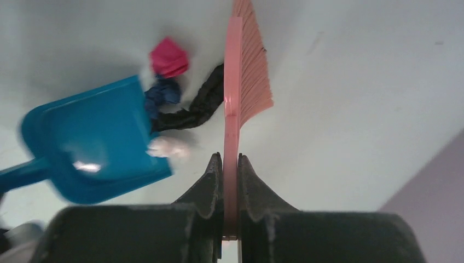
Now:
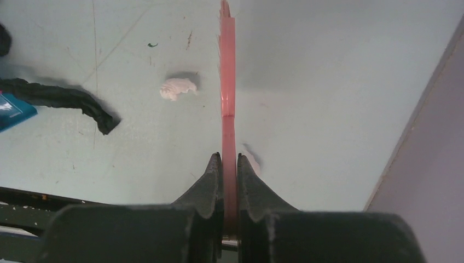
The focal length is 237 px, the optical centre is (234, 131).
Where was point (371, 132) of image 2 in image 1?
hidden
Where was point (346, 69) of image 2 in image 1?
[338, 167]
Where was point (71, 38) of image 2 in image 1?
[55, 78]
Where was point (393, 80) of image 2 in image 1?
[373, 182]
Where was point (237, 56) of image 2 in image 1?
[242, 137]
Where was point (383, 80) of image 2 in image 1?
[365, 180]
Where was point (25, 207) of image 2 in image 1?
out of view
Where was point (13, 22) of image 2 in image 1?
out of view
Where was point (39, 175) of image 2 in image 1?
out of view
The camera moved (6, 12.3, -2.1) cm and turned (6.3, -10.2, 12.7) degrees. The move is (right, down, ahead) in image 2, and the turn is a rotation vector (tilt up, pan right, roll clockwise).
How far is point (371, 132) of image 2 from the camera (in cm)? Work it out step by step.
Same point in image 1: hidden, so can't triangulate
Estimated depth ≈ 33.7 cm
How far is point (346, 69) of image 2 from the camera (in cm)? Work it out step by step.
Same point in image 1: (338, 167)
Lens distortion: small
Corrected for the turn = (338, 167) rotated by (-6.3, 10.2, -12.7) degrees = (405, 167)
Parallax in y = 167 − 69 = 98 px
Pixels from centre = 167 − 131 = 36 px
Depth = (focal length × move down − pixels from centre × move ahead) ÷ parallax = (237 × 12.3 − 36 × (-2.1)) ÷ 98 = (2915.1 − (-75.6)) ÷ 98 = 2990.7 ÷ 98 = 30.5 cm
